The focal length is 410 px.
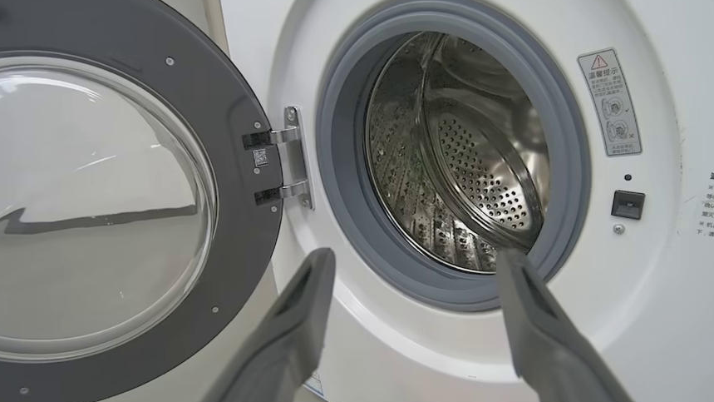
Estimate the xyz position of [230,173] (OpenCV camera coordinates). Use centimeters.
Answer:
(-15.2, -3.2, 51.9)

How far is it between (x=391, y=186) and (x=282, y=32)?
1.140 ft

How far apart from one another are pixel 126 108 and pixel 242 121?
0.388 feet

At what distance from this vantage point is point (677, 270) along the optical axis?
27.7cm

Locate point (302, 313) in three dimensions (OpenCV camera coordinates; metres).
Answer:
(-0.011, 0.023, 0.083)

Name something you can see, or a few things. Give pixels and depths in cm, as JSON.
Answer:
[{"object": "drum", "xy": [453, 152], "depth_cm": 81.2}]

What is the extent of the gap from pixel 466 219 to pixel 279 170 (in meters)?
0.400

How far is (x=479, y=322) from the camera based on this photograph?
0.448m

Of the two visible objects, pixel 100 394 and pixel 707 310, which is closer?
pixel 707 310

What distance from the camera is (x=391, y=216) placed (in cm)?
61.0

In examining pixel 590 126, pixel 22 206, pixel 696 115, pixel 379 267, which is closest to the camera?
pixel 696 115

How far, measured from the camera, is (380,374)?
57.3 centimetres

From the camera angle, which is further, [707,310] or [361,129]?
[361,129]

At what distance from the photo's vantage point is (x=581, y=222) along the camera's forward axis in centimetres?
33.8

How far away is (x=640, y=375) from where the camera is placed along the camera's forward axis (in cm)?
31.5

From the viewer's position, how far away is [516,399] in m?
0.415

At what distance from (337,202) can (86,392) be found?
36.6cm

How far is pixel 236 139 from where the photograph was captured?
51.6 centimetres
